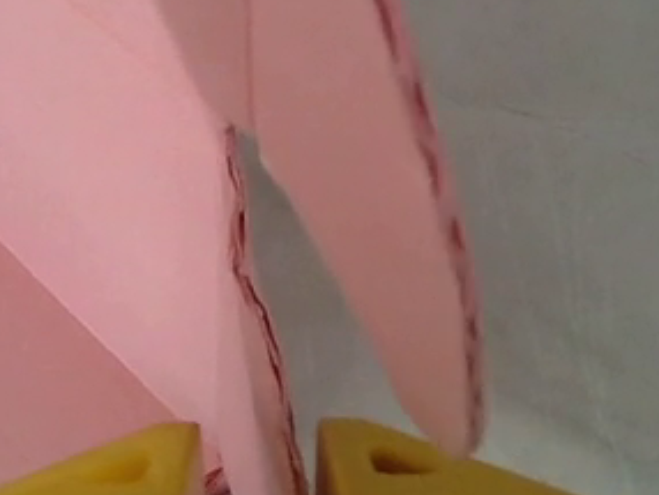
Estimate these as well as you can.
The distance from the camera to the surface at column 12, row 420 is 225 millimeters.
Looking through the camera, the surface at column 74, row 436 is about 220 millimeters away.
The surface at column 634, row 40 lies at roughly 192 millimeters from the camera.
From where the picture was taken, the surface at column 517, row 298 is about 196 millimeters away.
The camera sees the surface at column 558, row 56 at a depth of 196 millimeters.
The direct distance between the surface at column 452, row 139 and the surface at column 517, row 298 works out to 36 millimeters.
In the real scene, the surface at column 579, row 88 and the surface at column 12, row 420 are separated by 155 millimeters, point to point.
